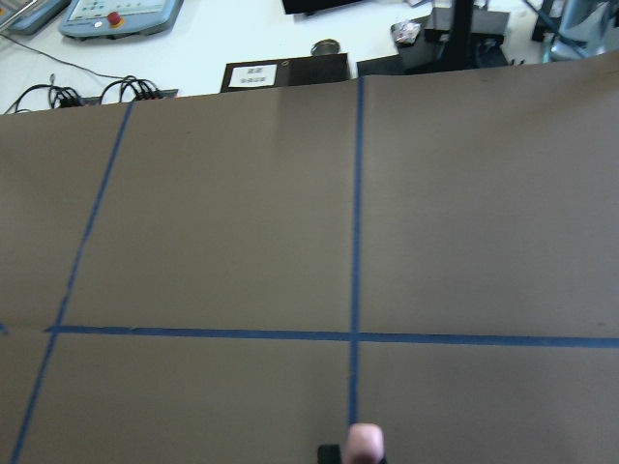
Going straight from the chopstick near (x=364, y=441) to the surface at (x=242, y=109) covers fifty-eight centimetres.
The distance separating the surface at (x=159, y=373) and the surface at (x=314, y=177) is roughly thirty-two centimetres.
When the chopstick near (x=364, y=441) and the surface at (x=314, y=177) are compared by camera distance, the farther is the surface at (x=314, y=177).
